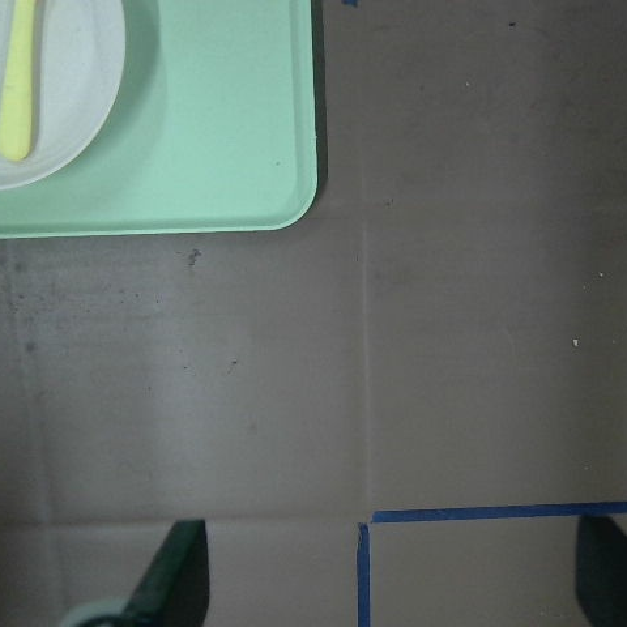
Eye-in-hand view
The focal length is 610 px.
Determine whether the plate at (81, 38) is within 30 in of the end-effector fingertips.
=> yes
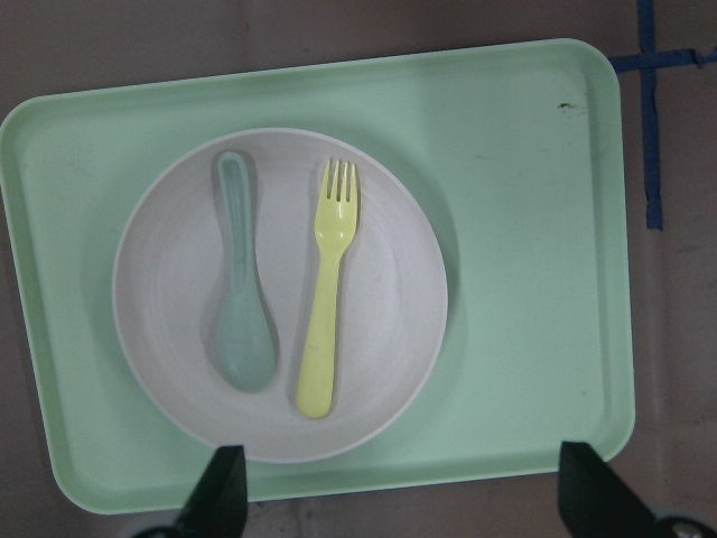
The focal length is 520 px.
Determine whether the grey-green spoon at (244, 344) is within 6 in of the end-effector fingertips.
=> no
